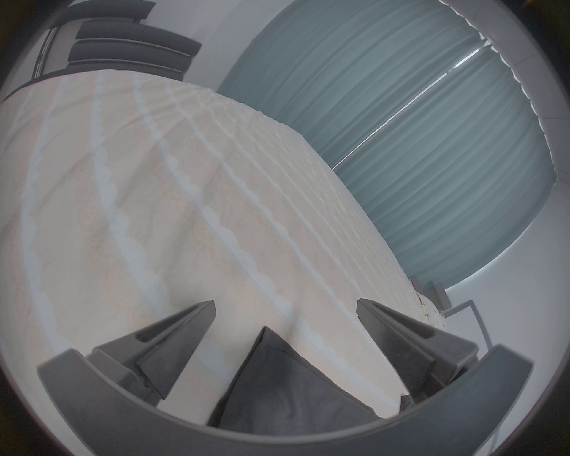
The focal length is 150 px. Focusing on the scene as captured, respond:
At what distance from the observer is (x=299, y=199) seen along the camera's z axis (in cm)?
30.0

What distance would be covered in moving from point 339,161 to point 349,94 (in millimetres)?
586

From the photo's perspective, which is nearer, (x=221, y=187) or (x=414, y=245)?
(x=221, y=187)

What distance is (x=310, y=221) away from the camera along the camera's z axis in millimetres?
281

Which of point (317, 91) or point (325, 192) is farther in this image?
point (317, 91)

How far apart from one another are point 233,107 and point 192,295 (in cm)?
50.8

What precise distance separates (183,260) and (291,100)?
1.596 metres

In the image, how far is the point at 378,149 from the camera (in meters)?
1.026

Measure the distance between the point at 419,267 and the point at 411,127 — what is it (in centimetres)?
125.1

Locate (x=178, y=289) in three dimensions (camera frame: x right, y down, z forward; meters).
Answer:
(-0.072, 0.042, 0.088)

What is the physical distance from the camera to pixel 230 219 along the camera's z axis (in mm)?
155

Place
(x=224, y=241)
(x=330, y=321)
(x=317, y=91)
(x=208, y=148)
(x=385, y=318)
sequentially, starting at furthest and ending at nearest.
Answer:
1. (x=317, y=91)
2. (x=208, y=148)
3. (x=330, y=321)
4. (x=224, y=241)
5. (x=385, y=318)

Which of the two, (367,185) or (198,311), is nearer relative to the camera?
(198,311)

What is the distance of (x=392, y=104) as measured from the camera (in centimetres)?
83.3

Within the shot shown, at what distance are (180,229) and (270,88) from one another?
1729 millimetres

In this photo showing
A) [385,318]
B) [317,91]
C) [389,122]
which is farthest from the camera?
[317,91]

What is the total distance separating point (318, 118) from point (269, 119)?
2.533ft

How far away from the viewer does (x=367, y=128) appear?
99.2 centimetres

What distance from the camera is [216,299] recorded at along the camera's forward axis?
0.336 feet

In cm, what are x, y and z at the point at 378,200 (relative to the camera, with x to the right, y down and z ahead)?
(78.9, -22.7, 116.8)

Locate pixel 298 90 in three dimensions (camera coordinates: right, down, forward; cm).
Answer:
(12.4, -124.0, 109.7)

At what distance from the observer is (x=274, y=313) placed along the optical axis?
0.129 meters

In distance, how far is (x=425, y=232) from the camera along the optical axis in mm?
1057
